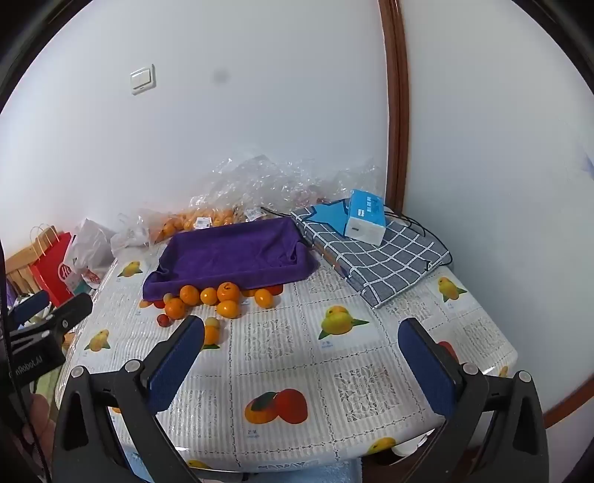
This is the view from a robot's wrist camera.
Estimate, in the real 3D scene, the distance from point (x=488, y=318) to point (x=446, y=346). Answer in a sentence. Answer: The real-world distance between point (x=488, y=318) and point (x=446, y=346) is approximately 5.1 in.
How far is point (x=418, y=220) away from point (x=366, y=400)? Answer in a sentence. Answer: The vector from point (x=418, y=220) to point (x=366, y=400) has a length of 24.5 in.
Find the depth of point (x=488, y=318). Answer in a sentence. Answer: The camera sees point (x=488, y=318) at a depth of 12.4 in.
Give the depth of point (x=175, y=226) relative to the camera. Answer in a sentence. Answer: The distance from the camera to point (x=175, y=226) is 25.3 in.
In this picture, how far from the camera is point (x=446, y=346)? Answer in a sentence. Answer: In camera coordinates, point (x=446, y=346) has a depth of 11.4 in.
